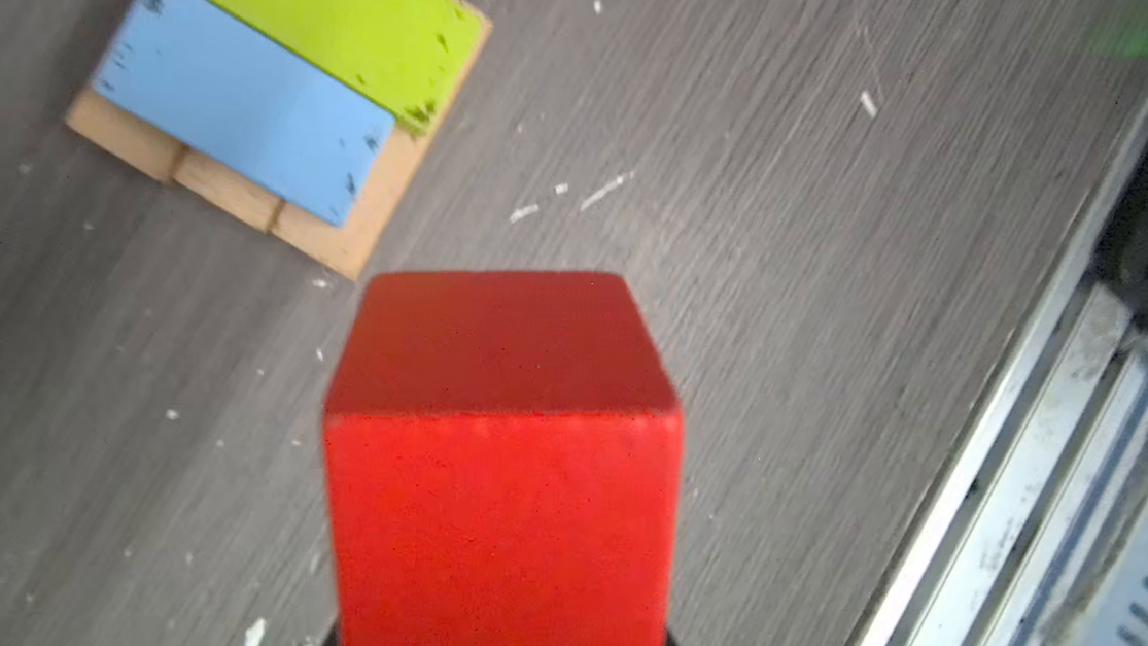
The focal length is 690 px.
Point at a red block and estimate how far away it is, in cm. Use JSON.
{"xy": [499, 515], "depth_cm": 5.7}
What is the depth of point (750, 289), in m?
0.225
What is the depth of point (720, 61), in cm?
21.8
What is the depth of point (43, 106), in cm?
17.3
